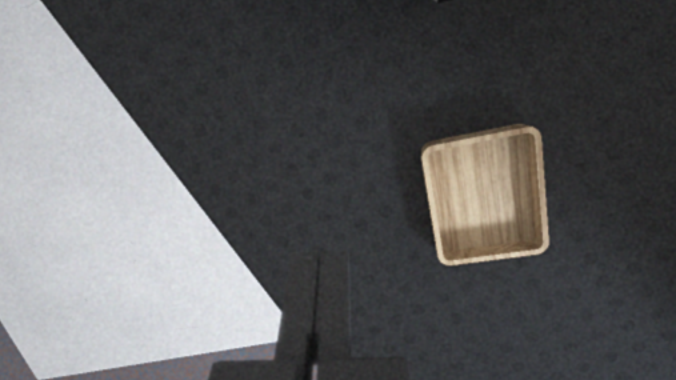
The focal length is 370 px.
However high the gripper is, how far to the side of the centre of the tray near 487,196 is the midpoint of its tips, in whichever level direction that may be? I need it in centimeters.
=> 6.8
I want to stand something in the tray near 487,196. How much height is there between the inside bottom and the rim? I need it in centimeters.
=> 1.3
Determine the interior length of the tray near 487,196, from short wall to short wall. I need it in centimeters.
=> 6.5
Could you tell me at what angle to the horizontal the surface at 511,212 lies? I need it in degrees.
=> 0
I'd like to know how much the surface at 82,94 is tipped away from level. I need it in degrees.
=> 0
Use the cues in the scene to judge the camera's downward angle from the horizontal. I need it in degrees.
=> 72
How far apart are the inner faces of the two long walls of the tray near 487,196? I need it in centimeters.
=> 5.4
